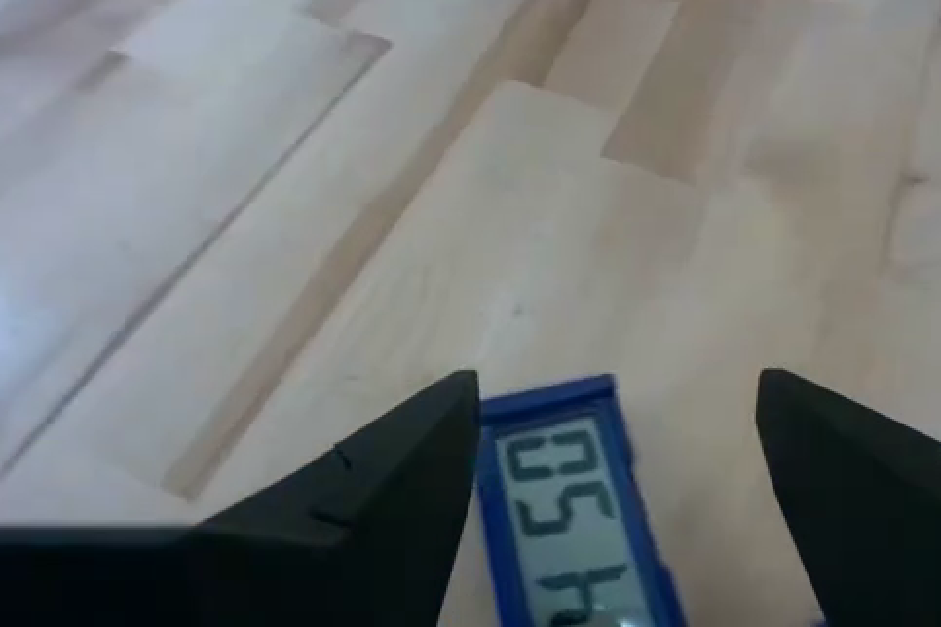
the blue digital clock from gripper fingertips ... 0.039 meters
